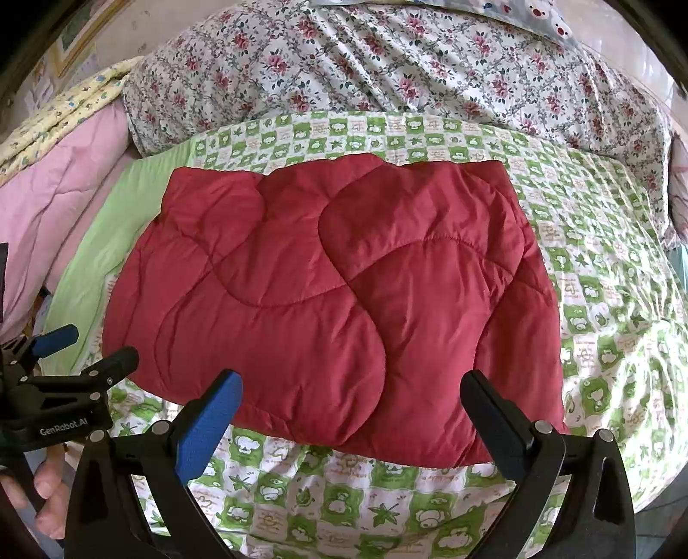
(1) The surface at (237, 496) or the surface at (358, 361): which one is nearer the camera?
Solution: That would be the surface at (358, 361).
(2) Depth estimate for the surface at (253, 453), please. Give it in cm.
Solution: Close to 22.4 cm.
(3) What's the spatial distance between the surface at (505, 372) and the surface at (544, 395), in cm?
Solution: Roughly 3.6 cm in a straight line.
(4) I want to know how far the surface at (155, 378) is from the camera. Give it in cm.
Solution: That's 19.3 cm.
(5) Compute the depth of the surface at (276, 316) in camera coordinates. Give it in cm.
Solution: I'd estimate 18.3 cm.
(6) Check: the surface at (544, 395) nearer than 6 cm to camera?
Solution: No
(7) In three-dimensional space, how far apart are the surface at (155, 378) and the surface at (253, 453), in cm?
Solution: Looks like 12.4 cm.
